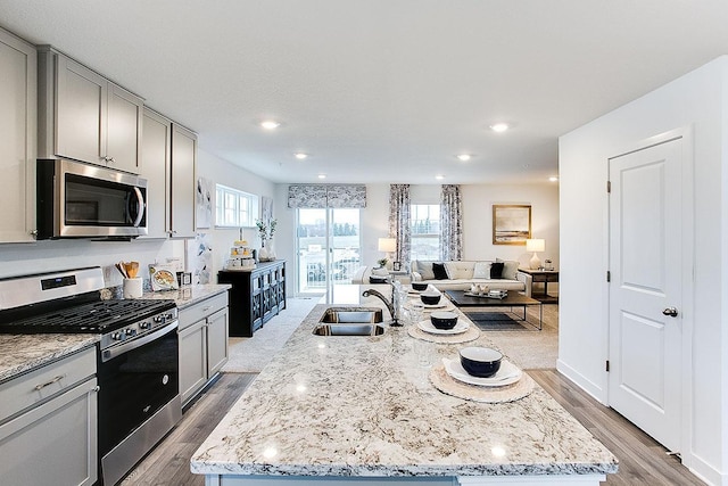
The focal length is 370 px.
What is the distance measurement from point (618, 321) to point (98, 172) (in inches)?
151

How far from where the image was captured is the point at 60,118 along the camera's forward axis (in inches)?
79.3

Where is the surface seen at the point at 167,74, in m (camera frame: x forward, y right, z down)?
(2.33, -1.22, -1.05)

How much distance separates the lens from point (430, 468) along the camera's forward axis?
823mm

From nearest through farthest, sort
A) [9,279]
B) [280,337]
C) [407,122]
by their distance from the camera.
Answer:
1. [9,279]
2. [407,122]
3. [280,337]

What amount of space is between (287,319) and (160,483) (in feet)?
12.7

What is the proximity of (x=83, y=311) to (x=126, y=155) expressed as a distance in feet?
3.50

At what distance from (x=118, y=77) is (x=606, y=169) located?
144 inches

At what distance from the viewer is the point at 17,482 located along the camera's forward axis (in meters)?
1.50

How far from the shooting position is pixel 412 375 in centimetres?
134

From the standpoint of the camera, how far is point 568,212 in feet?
12.1

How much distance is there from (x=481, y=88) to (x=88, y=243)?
9.69ft

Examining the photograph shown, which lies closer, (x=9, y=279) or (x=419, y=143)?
(x=9, y=279)

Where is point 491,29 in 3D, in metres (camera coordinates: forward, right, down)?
(1.78, 0.61, -1.02)

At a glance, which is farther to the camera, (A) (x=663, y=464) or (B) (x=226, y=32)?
(A) (x=663, y=464)

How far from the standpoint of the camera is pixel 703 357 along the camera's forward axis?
220cm

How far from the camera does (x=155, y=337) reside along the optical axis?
2.36 meters

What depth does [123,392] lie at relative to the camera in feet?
6.91

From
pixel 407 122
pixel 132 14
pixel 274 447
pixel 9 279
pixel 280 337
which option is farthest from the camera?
pixel 280 337

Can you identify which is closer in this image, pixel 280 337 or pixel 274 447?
pixel 274 447

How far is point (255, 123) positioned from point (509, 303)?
167 inches

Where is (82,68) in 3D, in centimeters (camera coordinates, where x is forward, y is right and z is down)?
(218, -163, -101)

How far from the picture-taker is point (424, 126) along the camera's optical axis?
3473 millimetres
